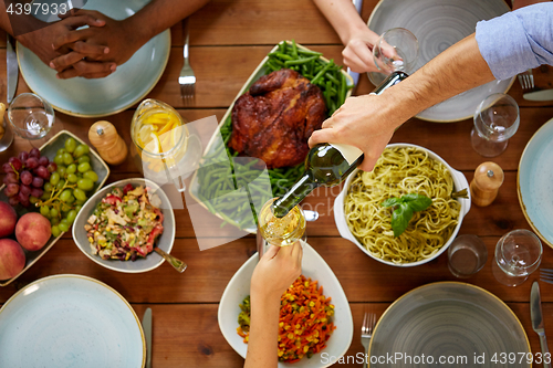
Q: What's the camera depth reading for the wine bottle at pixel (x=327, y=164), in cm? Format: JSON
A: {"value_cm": 76.2}
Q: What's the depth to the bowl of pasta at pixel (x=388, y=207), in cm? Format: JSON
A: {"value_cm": 92.2}
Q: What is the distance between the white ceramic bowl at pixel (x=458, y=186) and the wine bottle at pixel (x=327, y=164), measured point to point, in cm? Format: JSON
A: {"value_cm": 27.1}
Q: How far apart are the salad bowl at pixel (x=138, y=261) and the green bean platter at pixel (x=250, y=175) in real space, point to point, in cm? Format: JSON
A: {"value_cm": 24.3}
